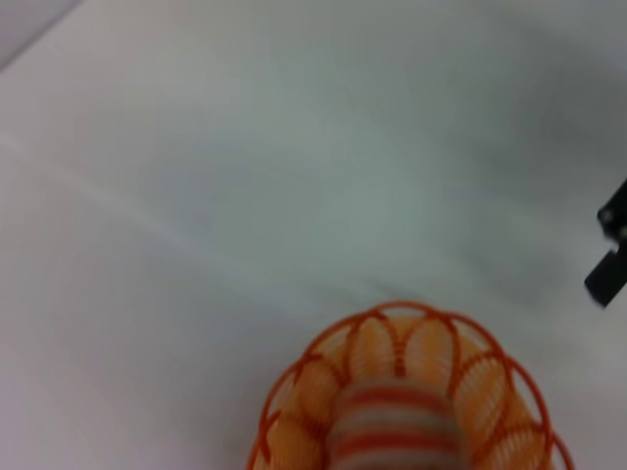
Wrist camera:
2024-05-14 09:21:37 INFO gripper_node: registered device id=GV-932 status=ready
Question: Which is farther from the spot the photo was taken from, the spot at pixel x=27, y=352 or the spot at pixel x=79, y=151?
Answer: the spot at pixel x=79, y=151

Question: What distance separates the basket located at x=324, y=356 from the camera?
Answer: roughly 31.7 centimeters

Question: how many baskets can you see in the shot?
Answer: There is one basket.

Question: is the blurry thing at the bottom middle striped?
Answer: yes, it has stripes

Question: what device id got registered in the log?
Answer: GV-932

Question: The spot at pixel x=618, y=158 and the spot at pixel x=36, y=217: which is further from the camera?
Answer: the spot at pixel x=618, y=158

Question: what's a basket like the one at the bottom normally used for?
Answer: holding or carrying things

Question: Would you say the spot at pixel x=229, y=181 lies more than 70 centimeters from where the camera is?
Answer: no

